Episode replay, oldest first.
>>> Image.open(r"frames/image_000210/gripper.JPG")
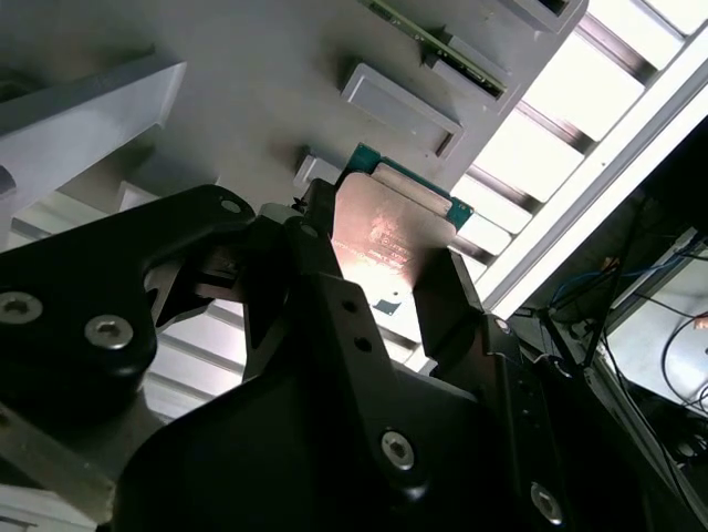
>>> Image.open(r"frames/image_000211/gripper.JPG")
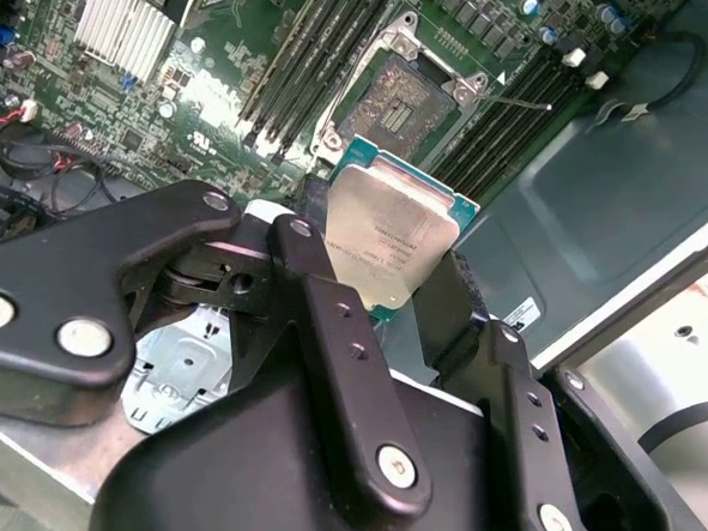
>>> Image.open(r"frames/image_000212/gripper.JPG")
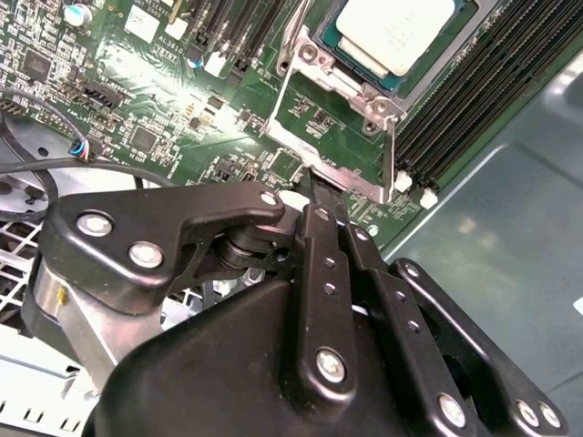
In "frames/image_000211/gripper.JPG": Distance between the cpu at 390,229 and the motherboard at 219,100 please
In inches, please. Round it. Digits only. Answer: 8
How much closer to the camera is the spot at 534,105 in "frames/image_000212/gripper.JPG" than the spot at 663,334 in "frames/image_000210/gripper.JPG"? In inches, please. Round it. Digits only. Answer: 41
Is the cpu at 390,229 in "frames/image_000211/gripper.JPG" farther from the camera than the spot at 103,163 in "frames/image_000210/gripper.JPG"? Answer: no
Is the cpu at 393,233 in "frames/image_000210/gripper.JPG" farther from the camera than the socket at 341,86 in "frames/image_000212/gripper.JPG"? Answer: no
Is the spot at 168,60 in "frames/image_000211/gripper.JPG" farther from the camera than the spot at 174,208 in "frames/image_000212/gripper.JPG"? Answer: yes
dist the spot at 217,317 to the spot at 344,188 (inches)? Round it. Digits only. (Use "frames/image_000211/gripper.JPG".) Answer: 7
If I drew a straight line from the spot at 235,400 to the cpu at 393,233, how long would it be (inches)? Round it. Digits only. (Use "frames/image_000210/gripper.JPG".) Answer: 4
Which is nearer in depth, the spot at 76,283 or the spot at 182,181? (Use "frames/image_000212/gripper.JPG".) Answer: spot at 76,283
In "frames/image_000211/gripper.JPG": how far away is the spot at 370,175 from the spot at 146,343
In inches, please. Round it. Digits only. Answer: 9
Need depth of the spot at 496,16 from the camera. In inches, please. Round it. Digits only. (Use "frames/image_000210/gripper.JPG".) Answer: 7
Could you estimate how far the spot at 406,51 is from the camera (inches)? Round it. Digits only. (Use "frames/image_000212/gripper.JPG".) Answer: 7
